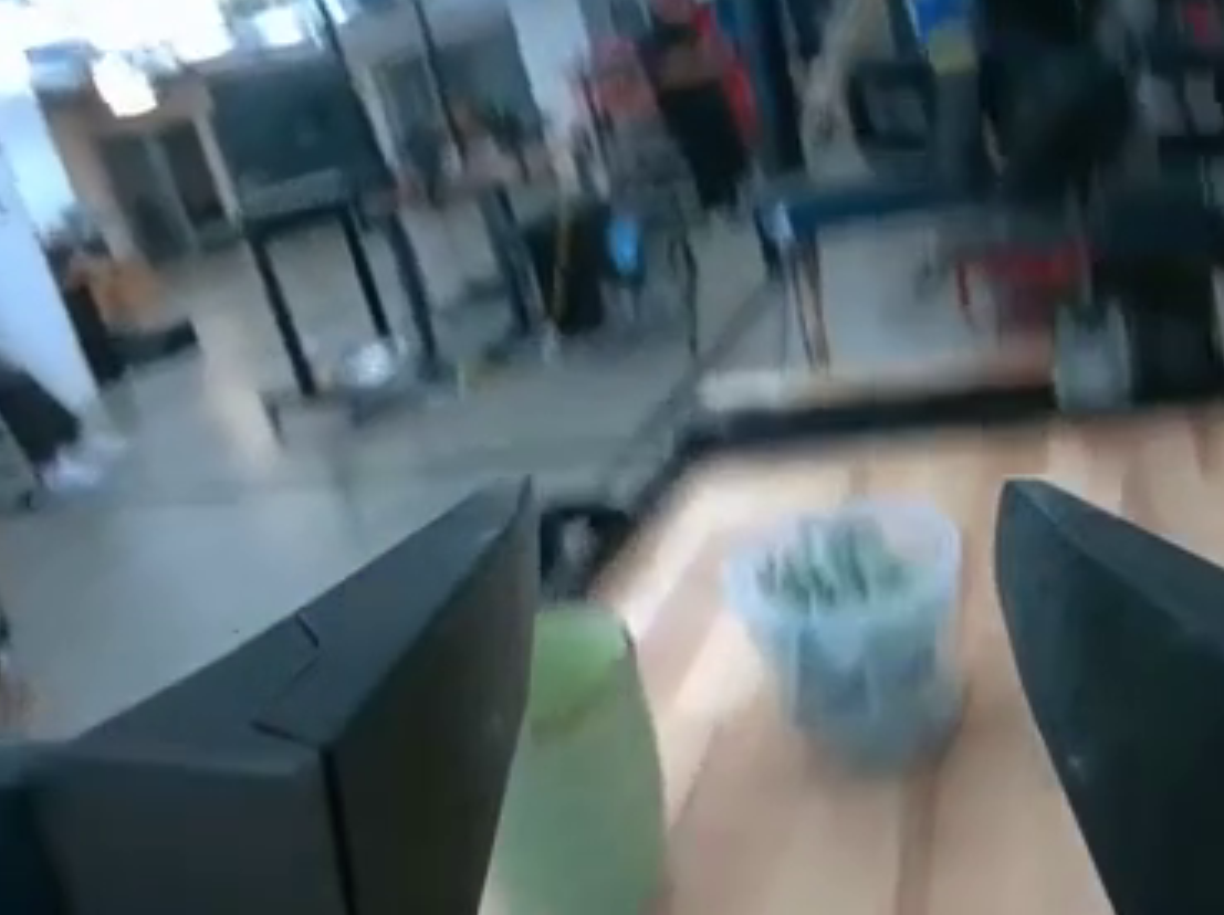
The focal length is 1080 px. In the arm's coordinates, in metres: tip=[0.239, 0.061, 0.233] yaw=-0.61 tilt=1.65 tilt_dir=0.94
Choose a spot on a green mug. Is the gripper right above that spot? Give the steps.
Green mug: pixel (578, 843)
Where the gripper would land: below the image
Offset right in the image ≈ -0.096 m
Offset up in the image ≈ 0.211 m
Image right, in the arm's axes = (cos(yaw), sin(yaw)) = (cos(-0.61), sin(-0.61)) = (0.820, -0.573)
Image up, in the arm's axes = (-sin(yaw), cos(yaw)) = (0.573, 0.820)
Move = offset right × image right + offset up × image up = -0.096 × (0.820, -0.573) + 0.211 × (0.573, 0.820) = (0.042, 0.228) m
New position = tip + move = (0.239, 0.061) + (0.042, 0.228) = (0.281, 0.289) m
Distance to move = √(0.042² + 0.228²) = 0.232 m
Lined up (within 0.02 m)? 0.232 ≥ 0.02, so no
